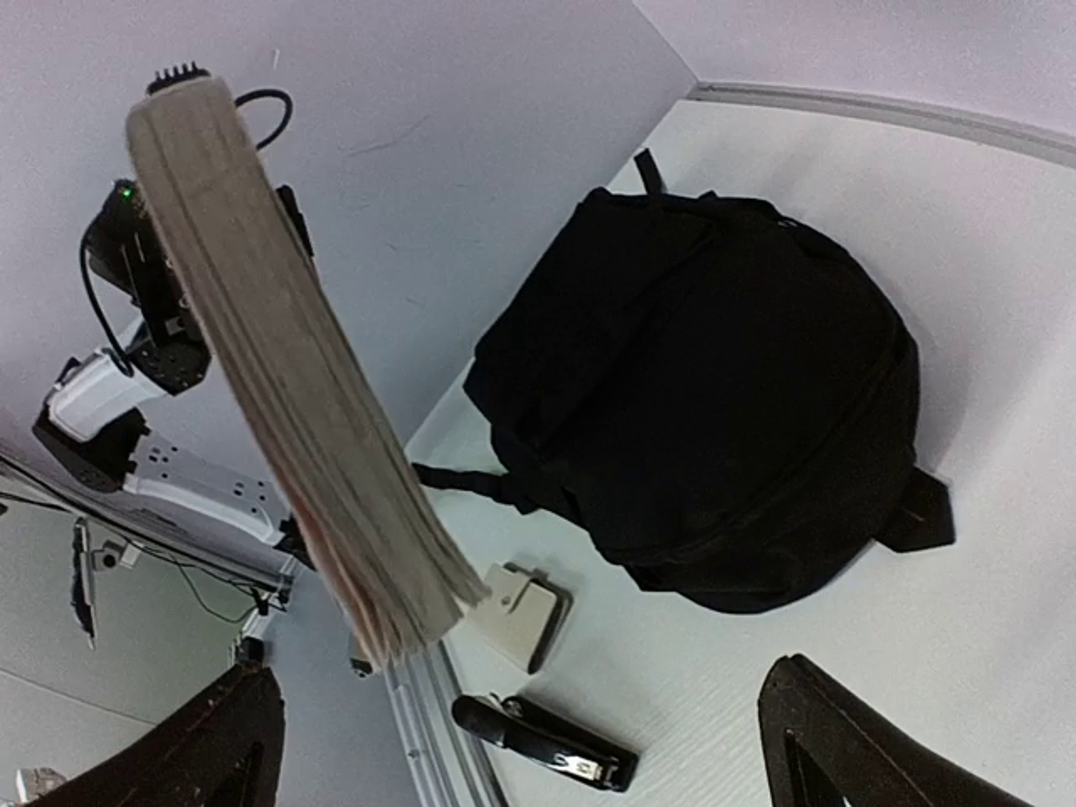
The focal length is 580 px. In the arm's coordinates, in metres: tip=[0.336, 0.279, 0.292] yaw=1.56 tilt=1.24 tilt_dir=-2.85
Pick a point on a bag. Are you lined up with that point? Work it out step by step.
Bag: at (693, 382)
Going straight down, the gripper lands at: (859, 719)
Offset right in the picture ≈ -0.032 m
Offset up in the picture ≈ 0.214 m
Picture right, in the arm's axes = (cos(yaw), sin(yaw)) = (cos(1.56), sin(1.56)) = (0.011, 1.000)
Picture up, in the arm's axes = (-sin(yaw), cos(yaw)) = (-1.000, 0.011)
Move = offset right * picture right + offset up * picture up = -0.032 * (0.011, 1.000) + 0.214 * (-1.000, 0.011) = (-0.214, -0.030) m
Target = tip + move = (0.336, 0.279) + (-0.214, -0.030) = (0.122, 0.249) m
Length of the move = sqrt((-0.214)^2 + (-0.030)^2) = 0.216 m
Lined up (within 0.02 m)? 0.216 >= 0.02, so no
